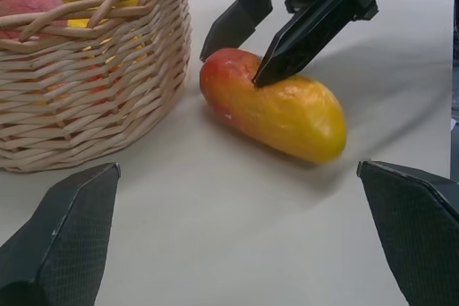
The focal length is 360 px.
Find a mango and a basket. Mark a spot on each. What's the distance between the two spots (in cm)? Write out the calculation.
Mango: pixel (293, 115), depth ≈ 21.3 cm
Basket: pixel (57, 97), depth ≈ 19.8 cm
Offset across the image ≈ 13.6 cm
Depth offset = 21.3 - 19.8 = 1.5 cm
Total distance = √(offset across the image² + depth offset²) = √(13.6² + 1.5²) = 13.7 cm
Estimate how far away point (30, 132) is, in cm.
21.2
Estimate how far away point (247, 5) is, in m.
0.281
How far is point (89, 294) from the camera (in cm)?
7.6
